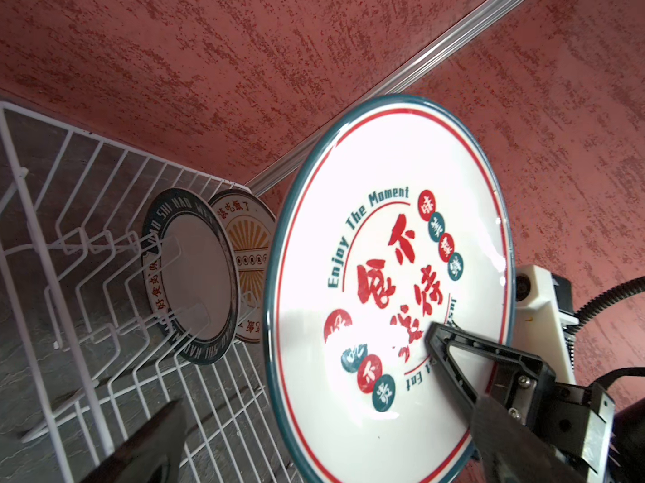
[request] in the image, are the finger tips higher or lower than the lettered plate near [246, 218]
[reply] lower
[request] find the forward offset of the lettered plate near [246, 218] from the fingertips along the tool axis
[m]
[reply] about 0.321 metres
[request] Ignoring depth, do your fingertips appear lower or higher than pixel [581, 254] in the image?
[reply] lower
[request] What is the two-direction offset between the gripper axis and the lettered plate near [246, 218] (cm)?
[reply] left by 10.6 centimetres; down by 7.2 centimetres
